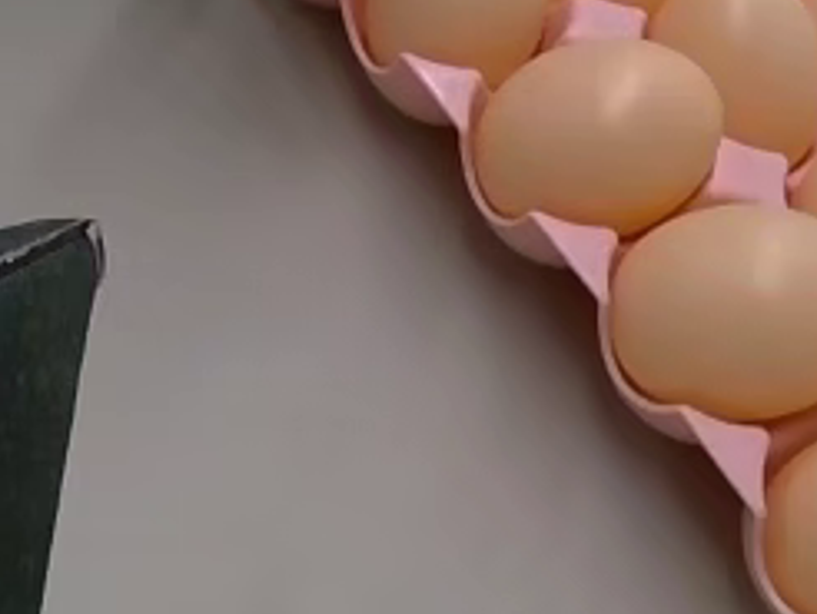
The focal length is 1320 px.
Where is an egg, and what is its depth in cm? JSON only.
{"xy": [748, 307], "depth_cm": 22.7}
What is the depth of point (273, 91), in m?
0.300
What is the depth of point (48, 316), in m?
0.091
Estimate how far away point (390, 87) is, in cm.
29.3
